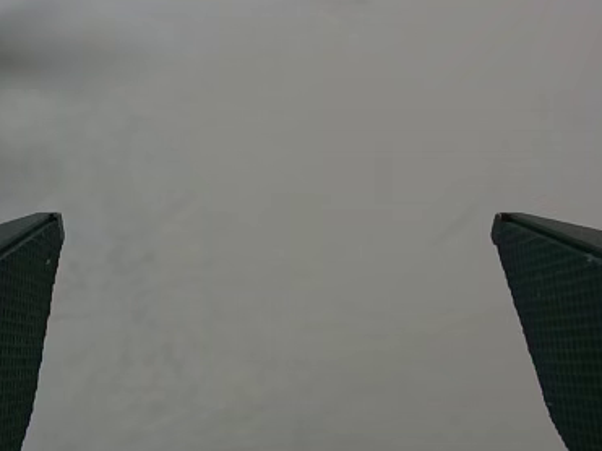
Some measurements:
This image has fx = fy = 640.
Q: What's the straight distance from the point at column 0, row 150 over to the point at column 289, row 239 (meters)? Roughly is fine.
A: The distance from the point at column 0, row 150 to the point at column 289, row 239 is 0.13 m.
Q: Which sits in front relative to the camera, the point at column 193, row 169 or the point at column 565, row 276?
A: When the point at column 193, row 169 and the point at column 565, row 276 are compared by distance to the camera, the closer is the point at column 565, row 276.
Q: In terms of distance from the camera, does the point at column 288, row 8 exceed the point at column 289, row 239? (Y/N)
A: Y.
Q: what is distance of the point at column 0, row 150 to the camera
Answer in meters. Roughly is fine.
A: The z-distance from the camera to the point at column 0, row 150 is 0.25 m.
